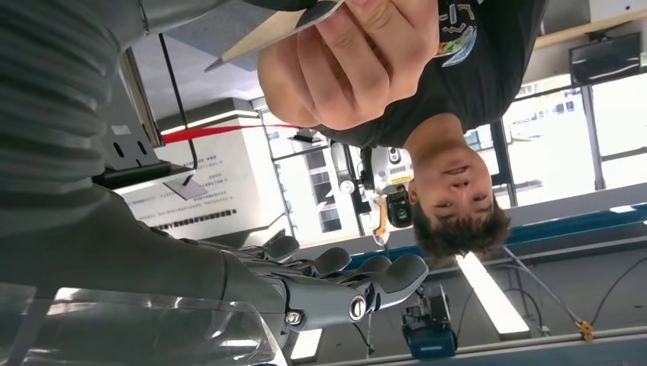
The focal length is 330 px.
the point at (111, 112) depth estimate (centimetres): 98.0
